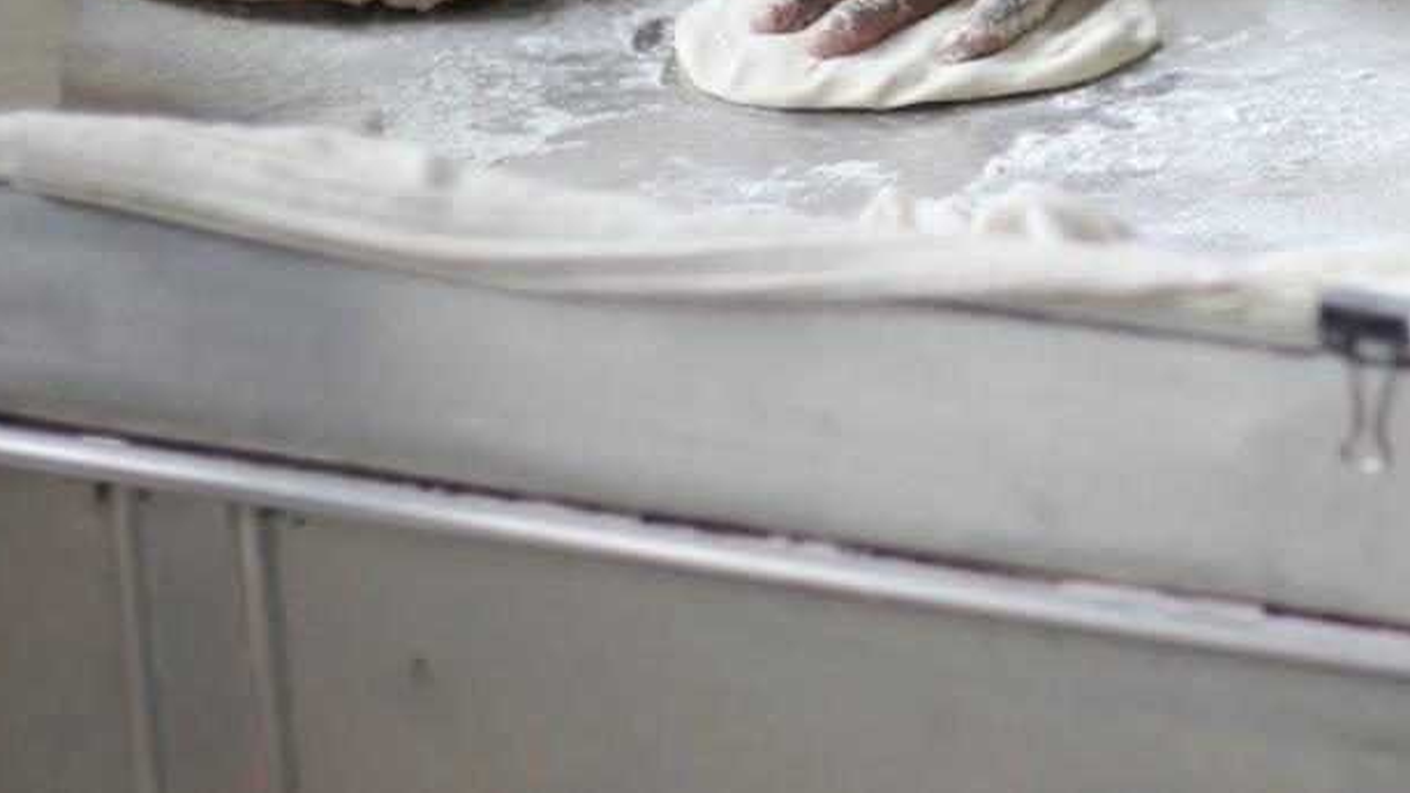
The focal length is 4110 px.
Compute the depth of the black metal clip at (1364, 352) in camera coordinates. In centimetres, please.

125.2

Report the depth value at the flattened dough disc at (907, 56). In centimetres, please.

165.8

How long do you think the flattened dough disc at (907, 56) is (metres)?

0.190

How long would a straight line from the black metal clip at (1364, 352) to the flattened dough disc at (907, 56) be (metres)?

0.446

